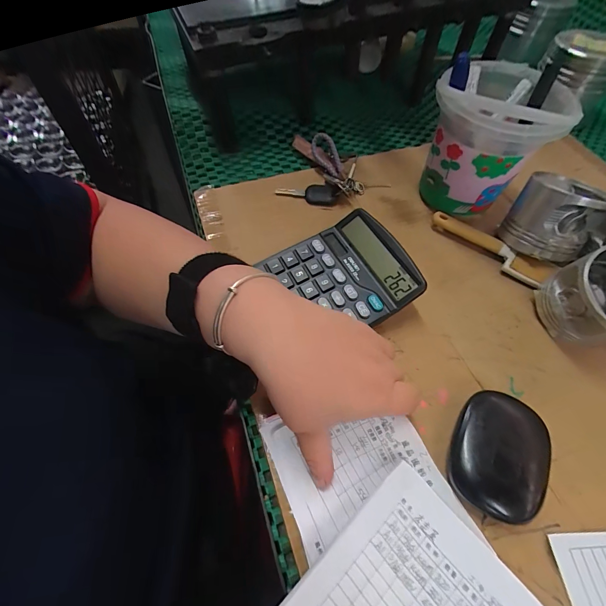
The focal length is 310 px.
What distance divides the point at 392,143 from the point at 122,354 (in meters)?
0.461

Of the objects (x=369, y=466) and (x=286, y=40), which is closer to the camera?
(x=369, y=466)

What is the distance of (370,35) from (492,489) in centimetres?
52.6

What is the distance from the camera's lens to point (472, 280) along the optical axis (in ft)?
1.121

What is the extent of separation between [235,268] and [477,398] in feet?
0.724

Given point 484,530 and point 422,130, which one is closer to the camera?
point 484,530

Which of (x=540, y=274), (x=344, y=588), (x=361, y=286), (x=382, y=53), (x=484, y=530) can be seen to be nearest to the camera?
(x=344, y=588)

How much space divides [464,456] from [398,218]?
268 mm

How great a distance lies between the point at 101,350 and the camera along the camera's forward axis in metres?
0.275

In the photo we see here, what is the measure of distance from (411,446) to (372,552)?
75mm

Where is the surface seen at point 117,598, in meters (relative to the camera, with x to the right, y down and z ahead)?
(-0.162, 0.258, 0.273)

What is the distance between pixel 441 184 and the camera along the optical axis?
0.366 m

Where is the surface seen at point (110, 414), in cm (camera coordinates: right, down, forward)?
(-18.3, 10.6, 29.7)

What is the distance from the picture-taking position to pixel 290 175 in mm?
415

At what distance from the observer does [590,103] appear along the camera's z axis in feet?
1.662

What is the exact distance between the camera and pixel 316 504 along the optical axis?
22.7 centimetres

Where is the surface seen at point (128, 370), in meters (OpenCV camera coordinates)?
(-0.162, 0.063, 0.291)

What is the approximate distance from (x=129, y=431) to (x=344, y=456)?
0.211 metres

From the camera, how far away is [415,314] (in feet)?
1.037

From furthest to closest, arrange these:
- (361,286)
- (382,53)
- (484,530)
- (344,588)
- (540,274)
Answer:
(382,53)
(540,274)
(361,286)
(484,530)
(344,588)

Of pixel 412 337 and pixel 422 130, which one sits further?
pixel 422 130

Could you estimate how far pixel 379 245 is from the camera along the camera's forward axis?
1.023 feet

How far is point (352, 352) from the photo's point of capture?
0.682ft
